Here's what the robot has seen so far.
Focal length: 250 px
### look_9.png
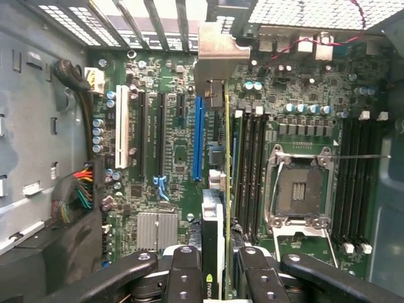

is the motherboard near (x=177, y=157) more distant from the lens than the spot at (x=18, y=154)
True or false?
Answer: true
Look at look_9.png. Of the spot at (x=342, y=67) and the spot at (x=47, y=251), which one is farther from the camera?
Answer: spot at (x=342, y=67)
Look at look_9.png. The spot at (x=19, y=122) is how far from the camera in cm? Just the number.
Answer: 16.9
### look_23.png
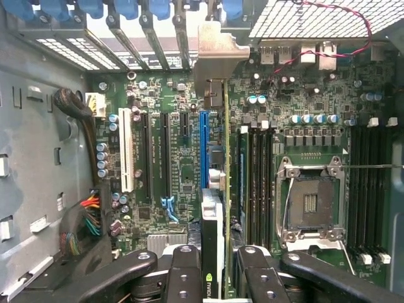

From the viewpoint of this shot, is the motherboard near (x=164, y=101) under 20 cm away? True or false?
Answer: false
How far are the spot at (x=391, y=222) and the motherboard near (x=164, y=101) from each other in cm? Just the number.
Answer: 28.3
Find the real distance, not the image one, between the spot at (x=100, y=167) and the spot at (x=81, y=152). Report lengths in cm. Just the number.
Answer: 2.3
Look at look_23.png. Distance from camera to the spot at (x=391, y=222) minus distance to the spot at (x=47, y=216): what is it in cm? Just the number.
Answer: 8.2
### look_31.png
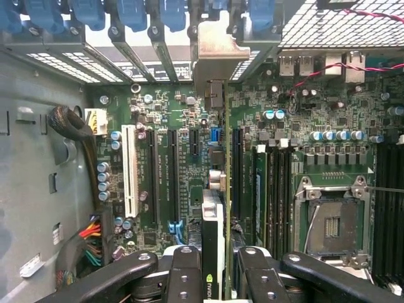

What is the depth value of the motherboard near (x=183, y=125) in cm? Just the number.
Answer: 23.9
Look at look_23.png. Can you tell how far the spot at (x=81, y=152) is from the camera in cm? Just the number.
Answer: 24.9
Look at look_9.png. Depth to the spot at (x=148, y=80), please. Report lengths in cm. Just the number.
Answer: 26.6
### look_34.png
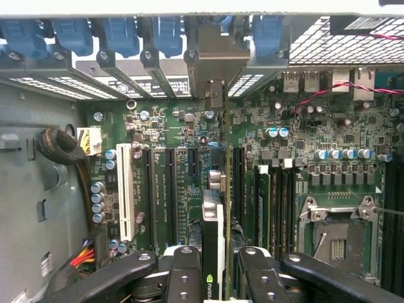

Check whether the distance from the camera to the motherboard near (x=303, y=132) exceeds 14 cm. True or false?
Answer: true
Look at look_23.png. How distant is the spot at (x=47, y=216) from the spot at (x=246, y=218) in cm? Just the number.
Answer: 17.4
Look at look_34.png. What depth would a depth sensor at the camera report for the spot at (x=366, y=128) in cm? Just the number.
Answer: 22.8
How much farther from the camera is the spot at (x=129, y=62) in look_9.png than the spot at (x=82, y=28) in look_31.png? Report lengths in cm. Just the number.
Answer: 13.8
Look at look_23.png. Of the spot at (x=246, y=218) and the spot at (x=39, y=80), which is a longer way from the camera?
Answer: spot at (x=246, y=218)
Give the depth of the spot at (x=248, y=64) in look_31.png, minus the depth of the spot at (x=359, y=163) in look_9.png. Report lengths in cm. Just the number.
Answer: -10.2
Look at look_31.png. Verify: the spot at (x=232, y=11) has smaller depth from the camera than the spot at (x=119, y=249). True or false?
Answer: true
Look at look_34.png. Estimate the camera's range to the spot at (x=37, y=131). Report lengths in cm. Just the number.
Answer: 16.6
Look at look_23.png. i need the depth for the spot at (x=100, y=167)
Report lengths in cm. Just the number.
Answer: 25.8
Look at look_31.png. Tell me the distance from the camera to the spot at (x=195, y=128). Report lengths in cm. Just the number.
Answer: 23.9
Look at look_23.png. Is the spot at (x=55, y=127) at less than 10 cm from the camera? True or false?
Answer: false
